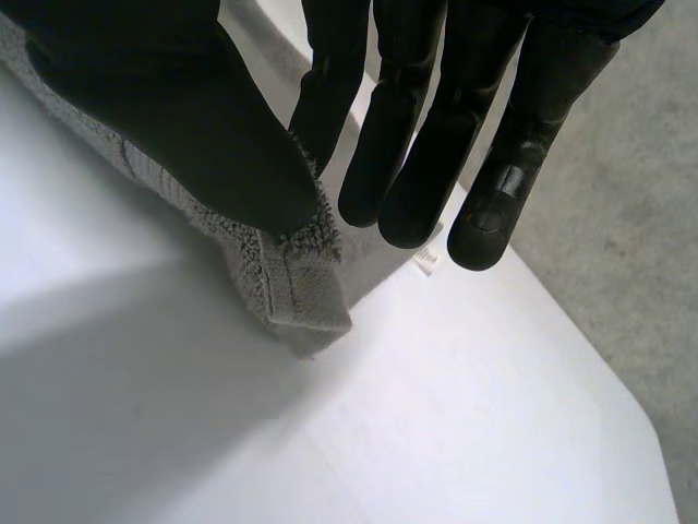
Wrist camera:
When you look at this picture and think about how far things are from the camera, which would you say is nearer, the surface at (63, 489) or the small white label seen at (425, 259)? The surface at (63, 489).
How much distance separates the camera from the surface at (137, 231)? 198 millimetres.
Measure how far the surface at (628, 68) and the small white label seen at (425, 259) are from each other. 399 millimetres.
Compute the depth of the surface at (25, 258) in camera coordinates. 159 millimetres.
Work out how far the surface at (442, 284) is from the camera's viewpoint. 383 millimetres.
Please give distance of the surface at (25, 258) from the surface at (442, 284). 306 millimetres.
